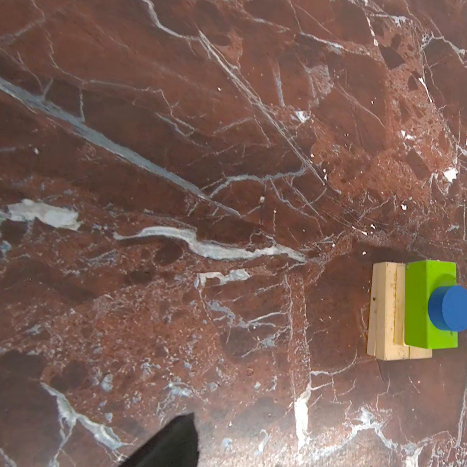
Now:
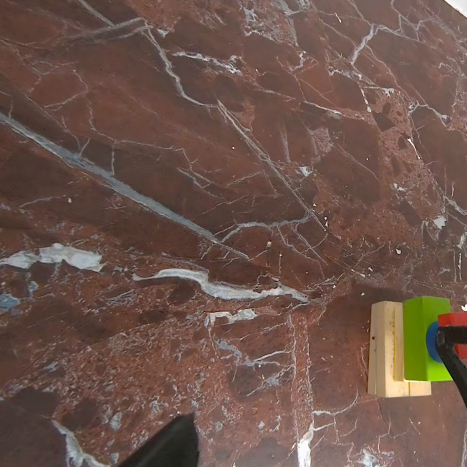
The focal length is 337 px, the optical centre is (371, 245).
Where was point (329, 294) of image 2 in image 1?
[328, 253]
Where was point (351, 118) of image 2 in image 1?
[355, 53]
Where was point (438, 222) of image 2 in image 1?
[449, 175]
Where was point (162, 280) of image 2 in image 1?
[146, 238]
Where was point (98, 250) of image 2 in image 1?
[73, 207]
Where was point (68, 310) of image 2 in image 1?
[46, 271]
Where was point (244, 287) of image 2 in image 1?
[235, 246]
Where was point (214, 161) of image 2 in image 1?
[198, 105]
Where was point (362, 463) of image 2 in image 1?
[359, 420]
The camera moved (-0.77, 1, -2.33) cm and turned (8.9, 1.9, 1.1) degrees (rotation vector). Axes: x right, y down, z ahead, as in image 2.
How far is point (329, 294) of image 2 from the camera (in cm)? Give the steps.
In image 1: (328, 253)
Lens distortion: small
Corrected for the turn = (328, 253) rotated by (-8.9, -1.9, -1.1) degrees = (316, 307)
Parallax in x = 316 - 329 = -13 px
Pixels from centre = 316 - 371 = -55 px
Depth = (focal length * move right - pixels from centre * move ahead) / parallax = (337 * (-0.77) - (-55) * (-2.33)) / (-13) = (-259.49 - 128.15) / (-13) = -387.64 / (-13) = 29.8 cm
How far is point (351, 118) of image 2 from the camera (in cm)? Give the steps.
In image 1: (355, 53)
Lens distortion: small, but non-square pixels can throw off triangulation
Estimated depth ~ 37.5 cm
